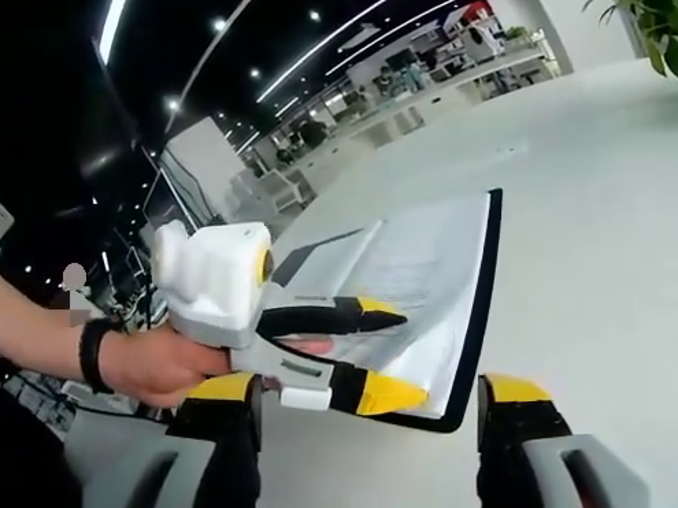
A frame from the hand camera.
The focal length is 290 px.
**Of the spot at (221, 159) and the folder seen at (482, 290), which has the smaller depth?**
folder seen at (482, 290)

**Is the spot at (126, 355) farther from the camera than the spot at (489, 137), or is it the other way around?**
spot at (489, 137)

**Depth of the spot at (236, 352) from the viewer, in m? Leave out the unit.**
0.172

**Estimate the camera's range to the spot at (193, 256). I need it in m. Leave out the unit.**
0.152

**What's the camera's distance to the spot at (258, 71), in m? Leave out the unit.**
4.150

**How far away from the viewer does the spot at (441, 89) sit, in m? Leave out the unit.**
2.007

